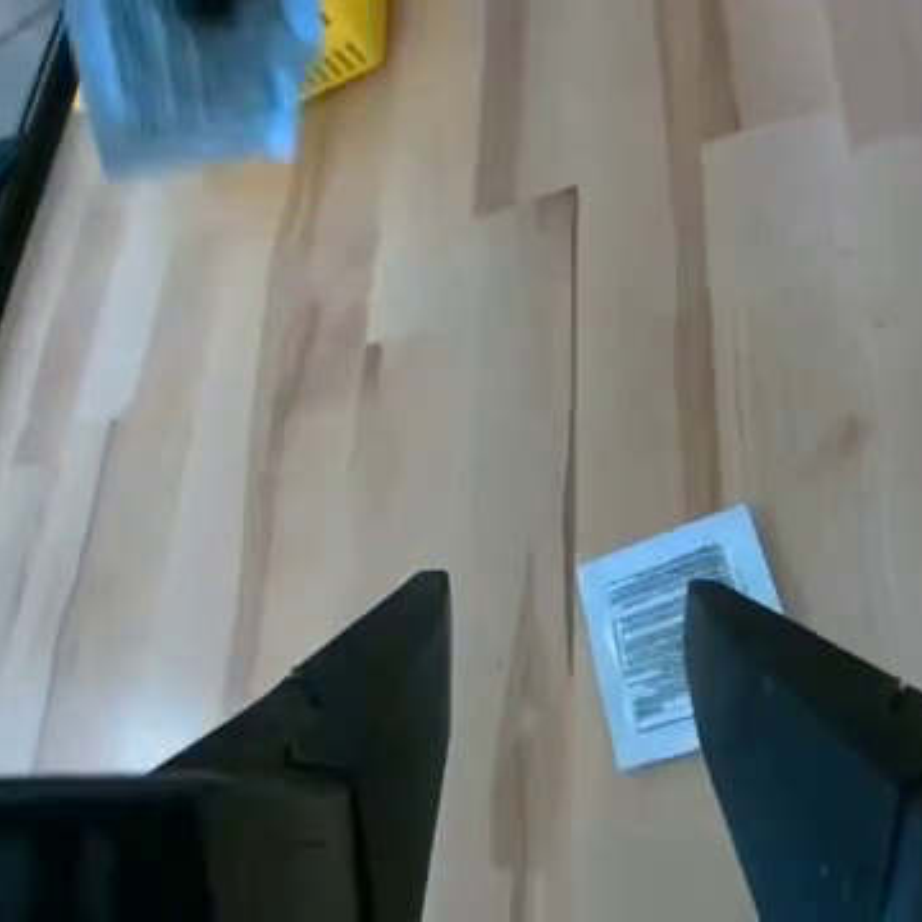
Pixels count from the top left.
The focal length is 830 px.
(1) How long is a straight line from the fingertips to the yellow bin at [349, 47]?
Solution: ~12.9 in
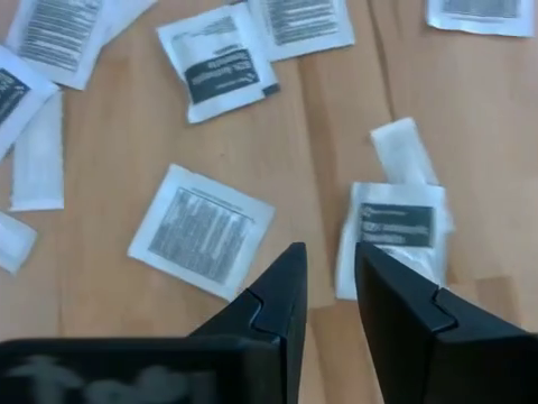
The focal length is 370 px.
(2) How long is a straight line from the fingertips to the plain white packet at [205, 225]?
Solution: ~3.6 in
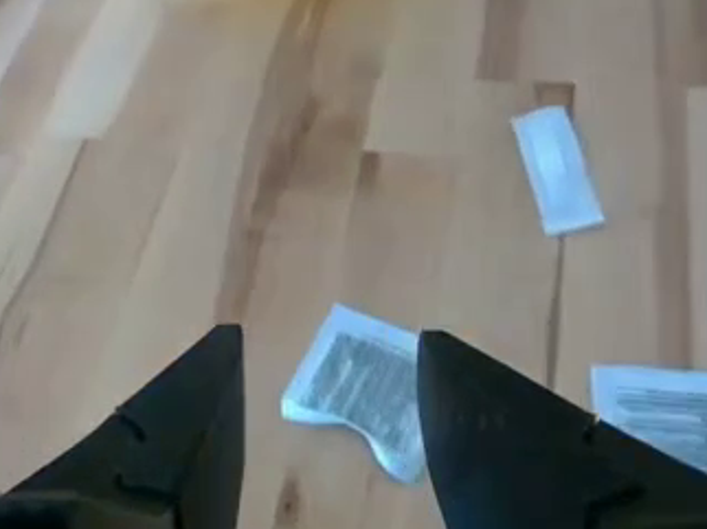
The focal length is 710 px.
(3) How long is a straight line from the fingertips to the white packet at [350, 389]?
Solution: ~6.3 in
